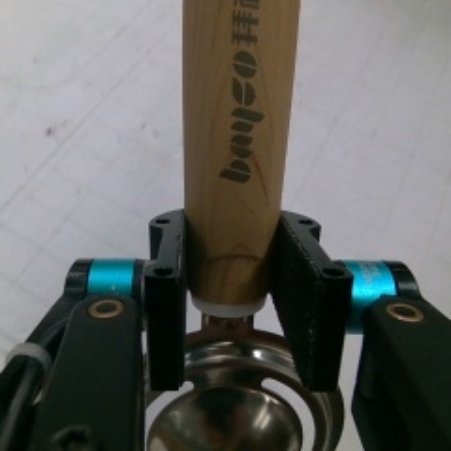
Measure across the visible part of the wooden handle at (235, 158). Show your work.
Actual size ≈ 2.1 cm
Endpoints: (185, 158), (284, 158)
Size in the image = 284 - 185 = 99 px
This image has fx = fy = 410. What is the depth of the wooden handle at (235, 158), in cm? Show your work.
Depth = focal length · actual size / size in the image = 410 · 2.1 / 99 = 8.7 cm
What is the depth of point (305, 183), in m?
0.226
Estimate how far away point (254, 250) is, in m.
0.086
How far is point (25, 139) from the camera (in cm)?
22.7
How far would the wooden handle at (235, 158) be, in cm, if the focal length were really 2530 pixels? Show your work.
Depth = focal length · actual size / size in the image = 2530 · 2.1 / 99 = 53.7 cm
